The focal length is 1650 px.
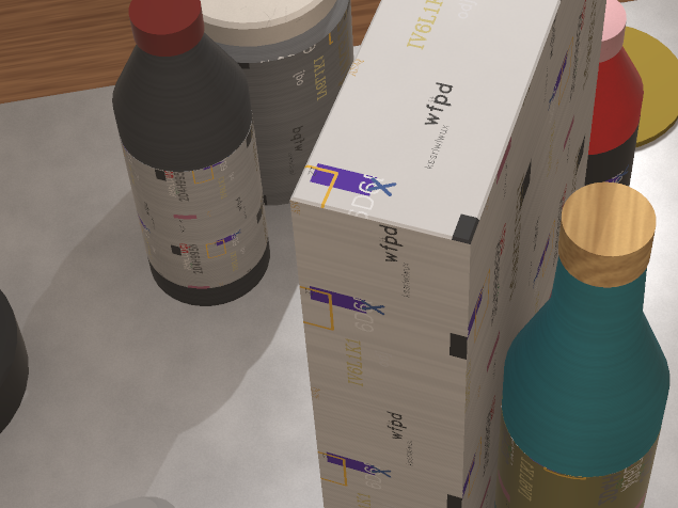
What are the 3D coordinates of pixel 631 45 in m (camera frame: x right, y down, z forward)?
(0.156, -0.111, 0.881)

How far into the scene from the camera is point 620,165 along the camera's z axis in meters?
0.746

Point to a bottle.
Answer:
[585, 375]

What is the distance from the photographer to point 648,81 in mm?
865

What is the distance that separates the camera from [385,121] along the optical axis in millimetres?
499

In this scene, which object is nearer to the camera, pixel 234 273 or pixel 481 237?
pixel 481 237

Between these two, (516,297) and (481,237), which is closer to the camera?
(481,237)

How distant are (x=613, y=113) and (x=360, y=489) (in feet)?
0.692

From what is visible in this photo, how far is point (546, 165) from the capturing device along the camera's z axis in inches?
23.32

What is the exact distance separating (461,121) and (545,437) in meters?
0.146

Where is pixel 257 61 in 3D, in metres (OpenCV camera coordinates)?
(-0.036, -0.087, 0.741)

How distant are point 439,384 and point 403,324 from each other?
32 mm

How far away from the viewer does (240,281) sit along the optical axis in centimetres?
79.0

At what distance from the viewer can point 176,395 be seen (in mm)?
768

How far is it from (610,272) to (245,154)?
245mm

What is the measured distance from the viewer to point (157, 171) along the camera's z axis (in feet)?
2.353

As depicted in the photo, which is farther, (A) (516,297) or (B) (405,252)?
(A) (516,297)

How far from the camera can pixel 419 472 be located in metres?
0.589
